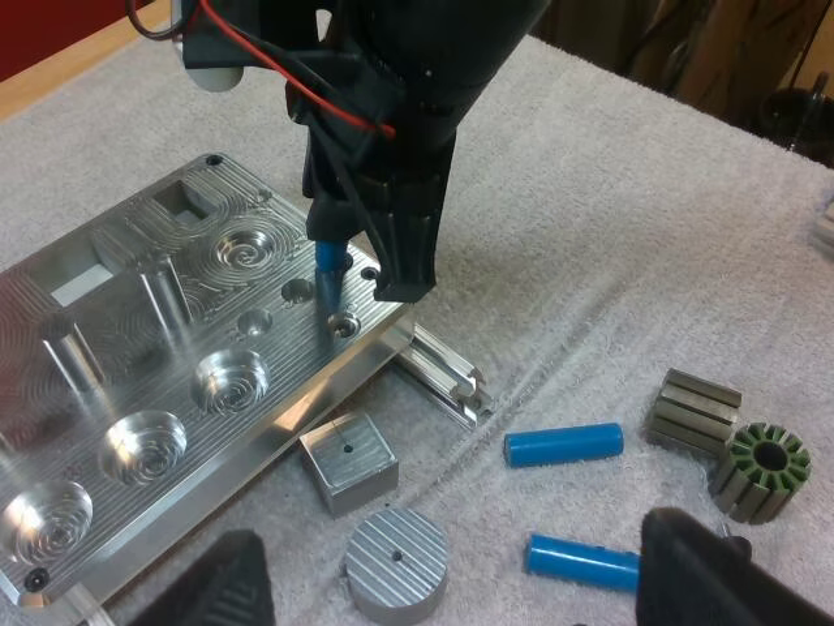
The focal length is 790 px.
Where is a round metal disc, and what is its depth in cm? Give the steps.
Position in the image: (398, 551)
Endpoints: (347, 567), (446, 567)
Size in pixels = 446 - 347 = 99 px
Physical size ~ 4.7 cm
Distance = focal length * physical size / size in pixels = 790 * 4.7 / 99 = 37.5 cm
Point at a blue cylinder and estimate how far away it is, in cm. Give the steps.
Position in the image: (601, 440)
Endpoints: (504, 451), (622, 439)
Size in pixels = sqrt((622 - 504)**2 + (451 - 439)**2) = 119 px
Physical size ~ 6.6 cm
Distance = focal length * physical size / size in pixels = 790 * 6.6 / 119 = 43.8 cm
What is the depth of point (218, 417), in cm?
39.7
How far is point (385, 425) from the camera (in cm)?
46.1
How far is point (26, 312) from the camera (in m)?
0.43
